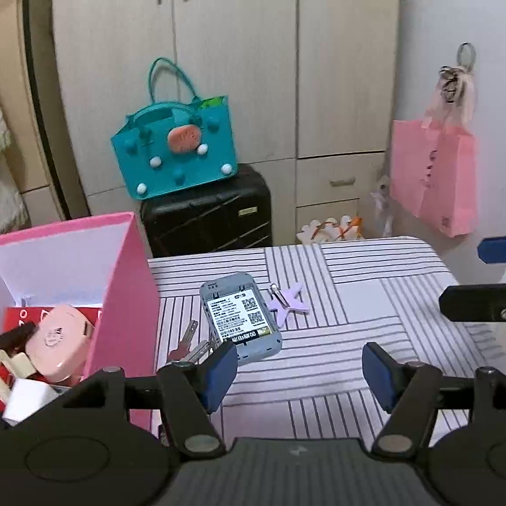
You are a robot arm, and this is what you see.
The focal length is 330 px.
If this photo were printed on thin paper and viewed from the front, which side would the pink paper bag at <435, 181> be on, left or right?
right
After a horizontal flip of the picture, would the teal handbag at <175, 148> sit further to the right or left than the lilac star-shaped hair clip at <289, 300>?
right
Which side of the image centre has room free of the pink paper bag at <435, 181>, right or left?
left
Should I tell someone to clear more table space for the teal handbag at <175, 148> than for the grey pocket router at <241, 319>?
yes
